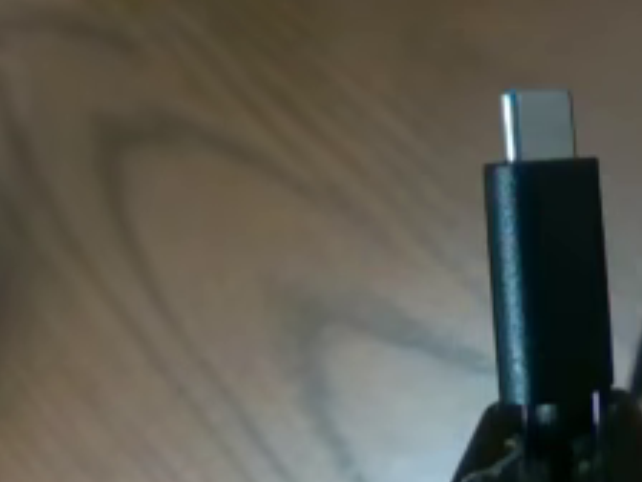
1. Using depth, how far is pixel (385, 176) from pixel (325, 308)?
4.8cm
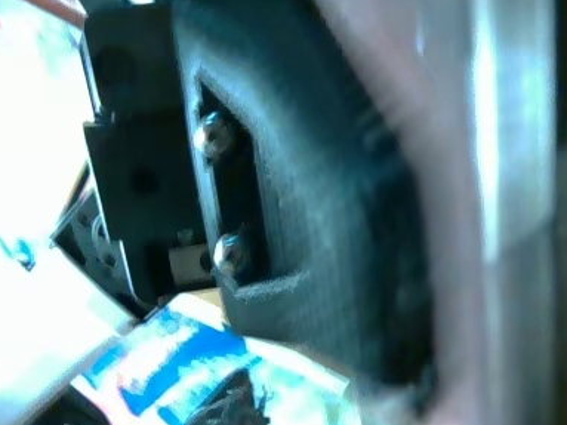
2. Using depth, how far is pixel (80, 354) from pixel (5, 228)?
90.1cm
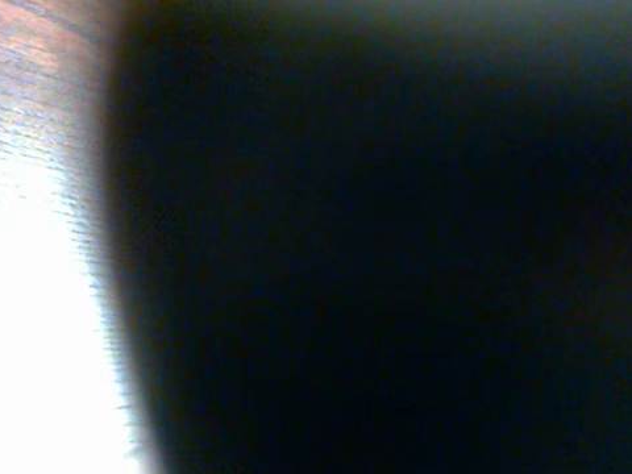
3. Using depth, how far is pixel (278, 198) from pixel (281, 327)?
6.7cm
